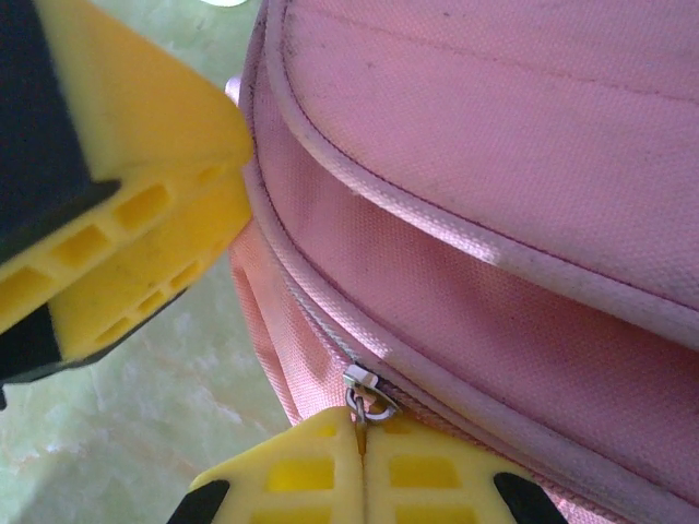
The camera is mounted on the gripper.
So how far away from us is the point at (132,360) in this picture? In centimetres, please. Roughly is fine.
27
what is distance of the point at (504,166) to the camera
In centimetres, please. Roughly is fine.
8
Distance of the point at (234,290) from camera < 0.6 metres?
yes
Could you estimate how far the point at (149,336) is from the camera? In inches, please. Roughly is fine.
10
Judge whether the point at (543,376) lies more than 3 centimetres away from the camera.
yes
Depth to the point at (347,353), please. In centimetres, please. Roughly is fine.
8
